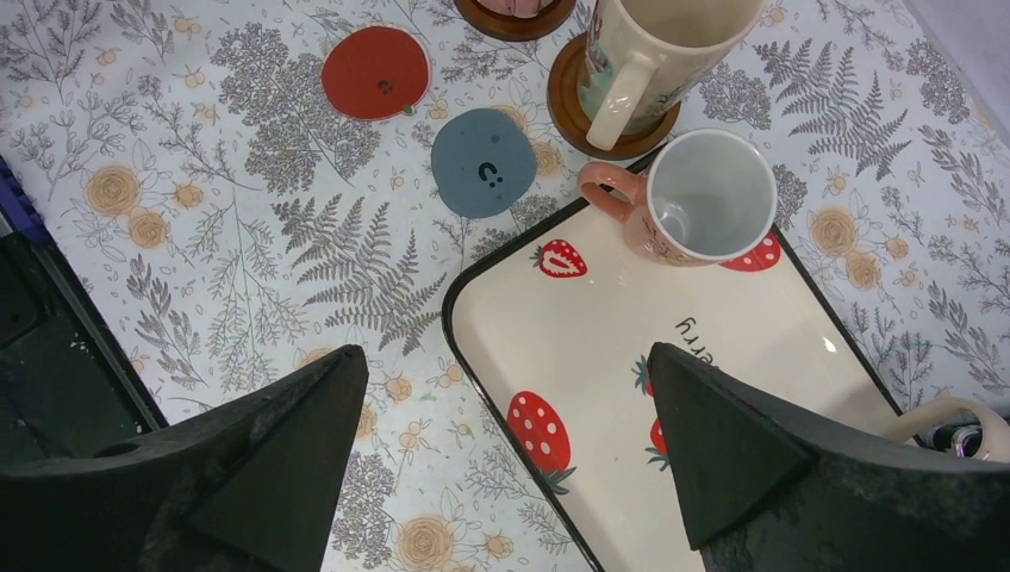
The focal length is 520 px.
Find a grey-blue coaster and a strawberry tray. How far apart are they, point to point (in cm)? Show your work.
Grey-blue coaster: at (481, 151), depth: about 41.3 cm
Strawberry tray: at (555, 318), depth: about 40.1 cm
Gap across the image: about 14.5 cm
Depth gap = 41.3 - 40.1 = 1.2 cm
Distance = sqrt(gap across the image^2 + depth gap^2) = sqrt(14.5^2 + 1.2^2) = 14.5 cm
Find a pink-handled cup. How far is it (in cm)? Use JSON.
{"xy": [696, 213], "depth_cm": 39.5}
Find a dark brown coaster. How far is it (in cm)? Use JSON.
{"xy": [569, 118], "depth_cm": 41.1}
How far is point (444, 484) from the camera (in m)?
0.388
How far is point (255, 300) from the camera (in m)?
0.391
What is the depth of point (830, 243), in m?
0.426
